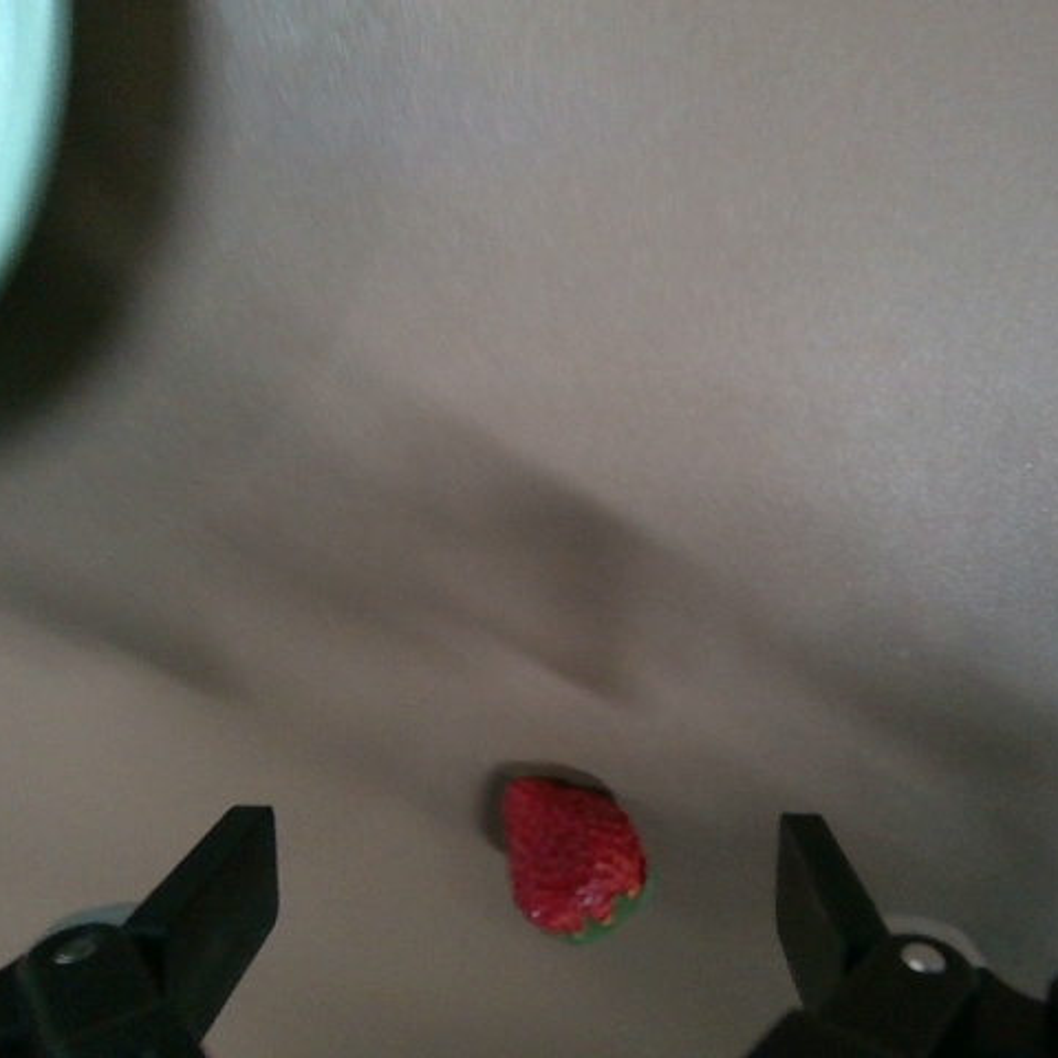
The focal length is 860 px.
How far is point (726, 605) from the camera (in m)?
0.191
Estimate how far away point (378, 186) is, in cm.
16.5
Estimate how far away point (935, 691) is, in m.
0.197
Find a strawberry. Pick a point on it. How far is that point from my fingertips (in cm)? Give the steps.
Where the fingertips would meet: pixel (528, 861), depth ≈ 16.4 cm
Strawberry: pixel (574, 858), depth ≈ 19.5 cm
Ahead = object depth − fingertip depth = 19.5 − 16.4 = 3.1 cm
Right of the fingertips ≈ 0.8 cm
Down from the fingertips ≈ 1.1 cm
Straight-line distance = √(ahead² + right² + down²) = √(3.1² + 0.8² + 1.1²) = 3.4 cm
